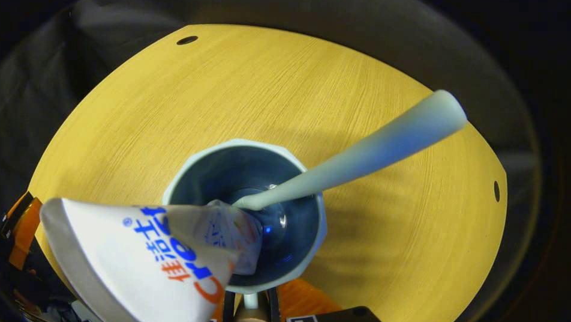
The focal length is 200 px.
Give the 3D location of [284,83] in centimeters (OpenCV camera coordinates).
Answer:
(0.3, -13.1, 26.5)

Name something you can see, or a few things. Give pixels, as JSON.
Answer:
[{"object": "cup", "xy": [292, 240]}]

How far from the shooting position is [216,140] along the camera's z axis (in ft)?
0.693

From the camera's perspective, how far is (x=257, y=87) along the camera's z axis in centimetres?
25.7

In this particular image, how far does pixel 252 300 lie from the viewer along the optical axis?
2.63 inches

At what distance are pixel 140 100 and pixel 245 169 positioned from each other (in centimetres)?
26.8

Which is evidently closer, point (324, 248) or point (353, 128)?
point (324, 248)

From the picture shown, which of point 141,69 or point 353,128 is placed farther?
point 141,69

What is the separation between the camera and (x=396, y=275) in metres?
0.163

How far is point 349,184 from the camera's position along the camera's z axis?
0.205 m

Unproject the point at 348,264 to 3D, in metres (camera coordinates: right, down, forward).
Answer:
(0.072, 0.119, 0.169)

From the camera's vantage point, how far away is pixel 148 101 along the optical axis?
232 mm

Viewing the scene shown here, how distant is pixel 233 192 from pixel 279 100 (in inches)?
6.57

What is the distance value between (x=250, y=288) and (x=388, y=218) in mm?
187

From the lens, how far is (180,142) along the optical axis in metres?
0.206

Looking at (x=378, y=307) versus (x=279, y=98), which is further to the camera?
(x=279, y=98)

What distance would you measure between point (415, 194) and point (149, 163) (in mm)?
340

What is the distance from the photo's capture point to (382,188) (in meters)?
0.207
